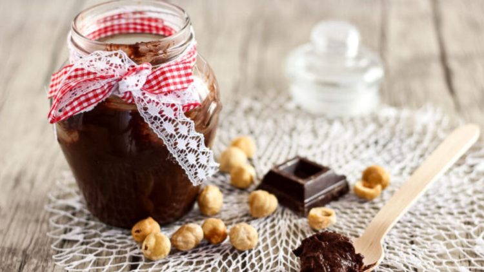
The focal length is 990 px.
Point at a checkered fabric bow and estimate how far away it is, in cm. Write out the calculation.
Location: (138, 90)
Edge pixels: (68, 40), (217, 164)
Apparent size = √((217 − 68)² + (164 − 40)²) = 194 px
Physical size ≈ 8.4 cm
Depth = focal length × physical size ÷ apparent size = 990 × 8.4 ÷ 194 = 42.9 cm
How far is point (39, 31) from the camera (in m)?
0.686
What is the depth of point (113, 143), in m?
0.435
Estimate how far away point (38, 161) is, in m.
0.532
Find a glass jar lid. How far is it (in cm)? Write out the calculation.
Location: (335, 71)
Edge pixels: (305, 44), (372, 108)
Apparent size = √((372 − 305)² + (108 − 44)²) = 93 px
Physical size ≈ 5.5 cm
Depth = focal length × physical size ÷ apparent size = 990 × 5.5 ÷ 93 = 58.5 cm
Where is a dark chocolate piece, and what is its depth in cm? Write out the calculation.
Location: (304, 184)
Edge pixels: (262, 181), (348, 188)
Apparent size = √((348 − 262)² + (188 − 181)²) = 86 px
Physical size ≈ 4.3 cm
Depth = focal length × physical size ÷ apparent size = 990 × 4.3 ÷ 86 = 49.5 cm
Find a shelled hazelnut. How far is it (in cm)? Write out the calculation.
Location: (187, 236)
Edge pixels: (172, 244), (201, 229)
Apparent size = √((201 − 172)² + (244 − 229)²) = 33 px
Physical size ≈ 1.5 cm
Depth = focal length × physical size ÷ apparent size = 990 × 1.5 ÷ 33 = 45.0 cm
